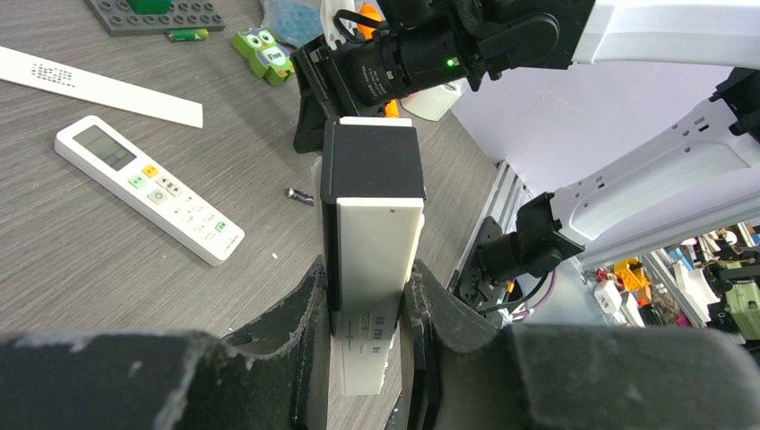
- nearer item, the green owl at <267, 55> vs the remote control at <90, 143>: remote control
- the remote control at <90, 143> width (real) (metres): 0.039
